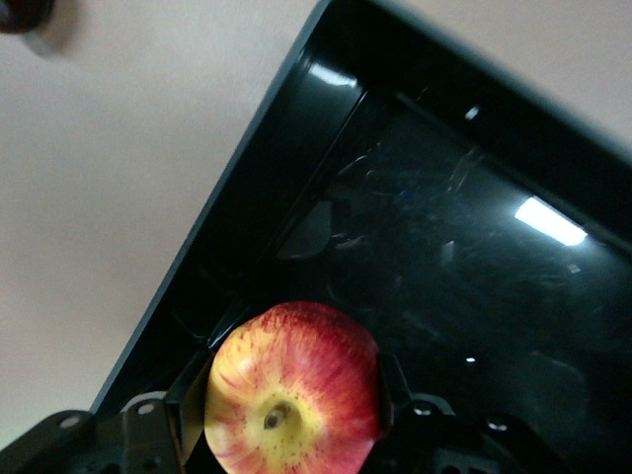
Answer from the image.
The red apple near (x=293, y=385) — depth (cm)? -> 13.3 centimetres.
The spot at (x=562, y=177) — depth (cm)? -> 17.4 centimetres.
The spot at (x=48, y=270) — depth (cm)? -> 31.4 centimetres.
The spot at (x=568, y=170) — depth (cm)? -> 16.1 centimetres.
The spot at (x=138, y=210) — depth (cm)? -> 28.4 centimetres.
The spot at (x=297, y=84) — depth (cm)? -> 15.2 centimetres.
